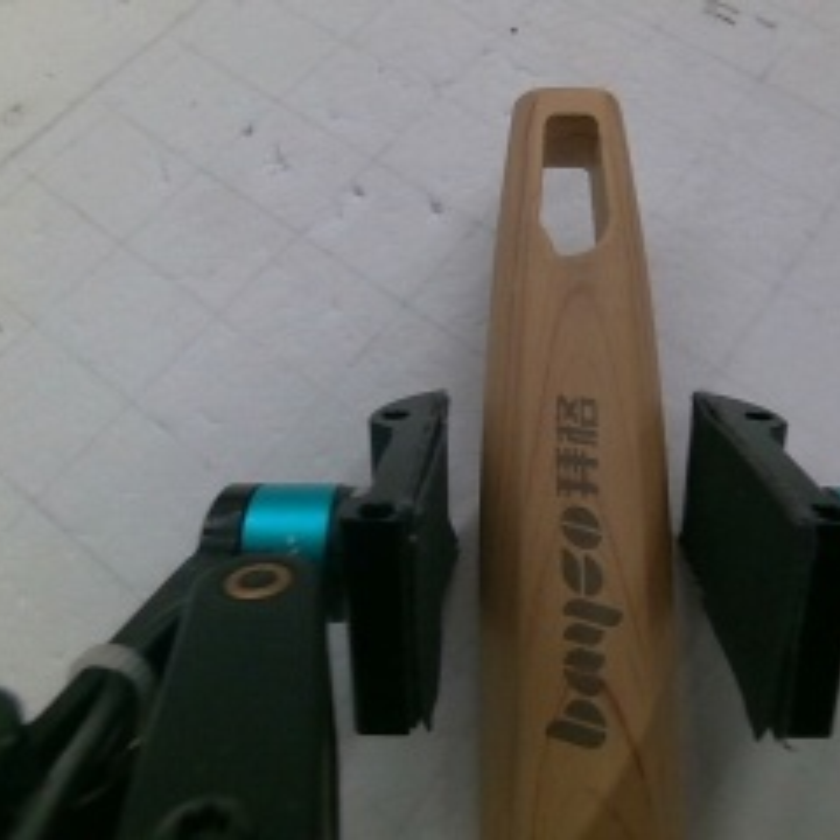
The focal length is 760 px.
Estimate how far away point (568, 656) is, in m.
0.08
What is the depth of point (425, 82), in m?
0.14
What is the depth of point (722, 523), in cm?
8.6
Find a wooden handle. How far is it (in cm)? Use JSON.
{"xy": [575, 533], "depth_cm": 8.8}
